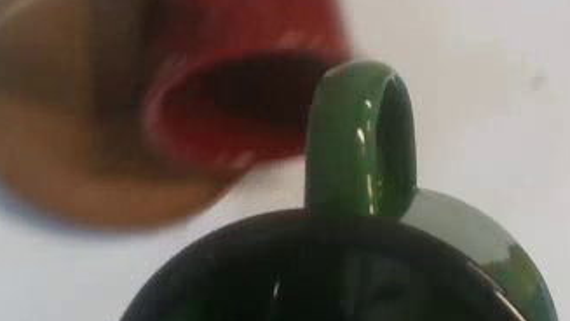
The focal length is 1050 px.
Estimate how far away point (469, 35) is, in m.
0.58
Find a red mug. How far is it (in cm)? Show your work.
Pixel: (251, 34)
Edge pixels: (157, 27), (343, 35)
Size in pixels = sqrt((343 - 157)**2 + (35 - 27)**2) = 186 px
Actual size ~ 7.4 cm
Distance from the camera = focal length * actual size / size in pixels = 1050 * 7.4 / 186 = 41.8 cm
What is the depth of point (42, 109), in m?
0.49
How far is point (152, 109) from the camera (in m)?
0.42
